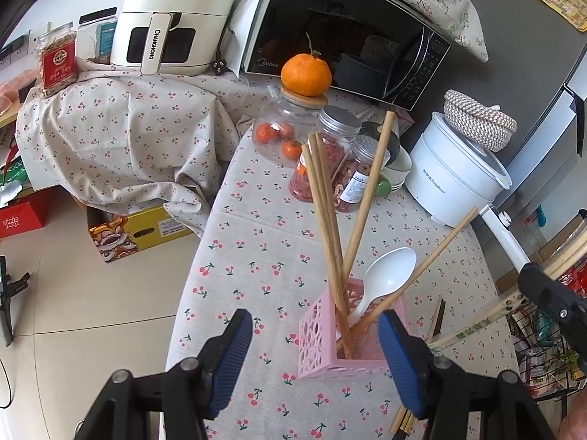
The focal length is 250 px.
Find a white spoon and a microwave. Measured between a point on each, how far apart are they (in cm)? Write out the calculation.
White spoon: at (385, 273), depth ≈ 20.3 cm
Microwave: at (346, 49), depth ≈ 37.6 cm
Difference in the image plane ≈ 42.2 cm
Depth difference = 37.6 - 20.3 = 17.3 cm
Distance = √(difference in the image plane² + depth difference²) = √(42.2² + 17.3²) = 45.6 cm
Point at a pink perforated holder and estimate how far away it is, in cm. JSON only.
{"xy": [326, 344], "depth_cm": 17.7}
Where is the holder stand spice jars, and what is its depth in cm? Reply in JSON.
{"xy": [349, 160], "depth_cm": 33.9}
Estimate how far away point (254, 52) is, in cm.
32.6
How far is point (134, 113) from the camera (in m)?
0.311
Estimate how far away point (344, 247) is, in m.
0.365
